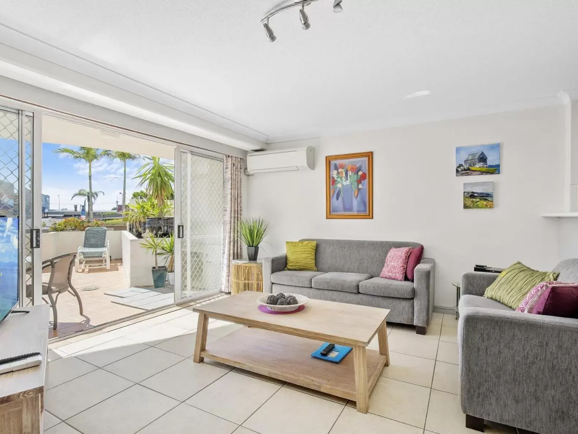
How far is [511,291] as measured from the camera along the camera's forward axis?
2.58 metres

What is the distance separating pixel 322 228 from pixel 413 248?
1.48 metres

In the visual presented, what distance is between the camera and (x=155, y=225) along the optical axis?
672 centimetres

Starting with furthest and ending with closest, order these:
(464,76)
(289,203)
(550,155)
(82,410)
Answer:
(289,203) → (550,155) → (464,76) → (82,410)

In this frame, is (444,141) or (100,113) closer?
(100,113)

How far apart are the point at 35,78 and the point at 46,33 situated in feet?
1.69

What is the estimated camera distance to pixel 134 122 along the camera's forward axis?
3765 mm

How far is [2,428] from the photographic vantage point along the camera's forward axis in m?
1.26

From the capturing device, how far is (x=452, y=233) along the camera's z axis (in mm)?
4075

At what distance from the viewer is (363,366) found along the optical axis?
2043mm

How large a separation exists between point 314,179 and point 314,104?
1429 mm

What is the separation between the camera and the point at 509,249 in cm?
378

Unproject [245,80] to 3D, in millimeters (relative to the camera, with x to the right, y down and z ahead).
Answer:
(-430, -1351, 3164)

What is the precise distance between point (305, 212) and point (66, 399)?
3710 millimetres

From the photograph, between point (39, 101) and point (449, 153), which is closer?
point (39, 101)

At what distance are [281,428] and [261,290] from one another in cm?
294

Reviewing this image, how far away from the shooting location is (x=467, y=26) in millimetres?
2228

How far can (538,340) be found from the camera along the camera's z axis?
5.48ft

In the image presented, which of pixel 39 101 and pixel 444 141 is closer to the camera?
pixel 39 101

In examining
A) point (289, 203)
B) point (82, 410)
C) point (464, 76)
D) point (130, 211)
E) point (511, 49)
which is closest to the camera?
point (82, 410)

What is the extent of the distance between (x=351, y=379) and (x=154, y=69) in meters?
3.06

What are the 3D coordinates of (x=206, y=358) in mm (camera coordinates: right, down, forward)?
(-710, 1222, 2768)

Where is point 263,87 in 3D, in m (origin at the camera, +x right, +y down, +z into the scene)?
(-0.26, -1.36, 3.36)
